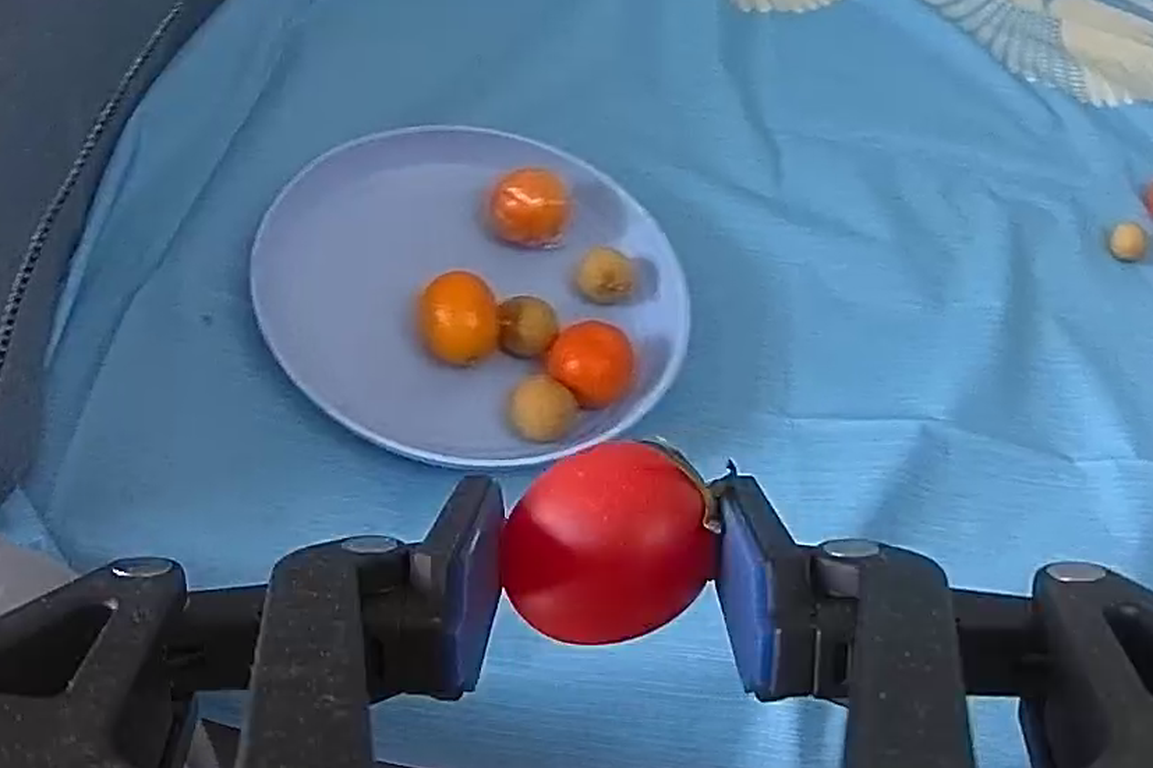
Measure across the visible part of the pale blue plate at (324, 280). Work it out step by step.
Real span ≈ 19.9 cm
Edges: (250, 298), (692, 298)
Apparent span = 692 - 250 = 442 px
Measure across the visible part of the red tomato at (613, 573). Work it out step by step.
Real span ≈ 2.6 cm
Edges: (583, 452), (630, 640)
Apparent span = √((630 - 583)² + (640 - 452)²) = 194 px
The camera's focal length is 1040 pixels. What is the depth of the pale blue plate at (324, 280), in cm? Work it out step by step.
Distance from the camera = focal length · real span / apparent span = 1040 · 19.9 / 442 = 46.8 cm
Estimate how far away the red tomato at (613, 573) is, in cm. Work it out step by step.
Distance from the camera = focal length · real span / apparent span = 1040 · 2.6 / 194 = 13.9 cm
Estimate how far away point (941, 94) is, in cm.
67.9
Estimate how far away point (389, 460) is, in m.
0.411
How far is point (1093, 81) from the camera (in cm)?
73.5
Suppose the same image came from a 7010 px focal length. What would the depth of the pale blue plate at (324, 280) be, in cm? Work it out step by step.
Distance from the camera = focal length · real span / apparent span = 7010 · 19.9 / 442 = 315.6 cm
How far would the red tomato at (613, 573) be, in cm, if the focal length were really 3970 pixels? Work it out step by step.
Distance from the camera = focal length · real span / apparent span = 3970 · 2.6 / 194 = 53.2 cm
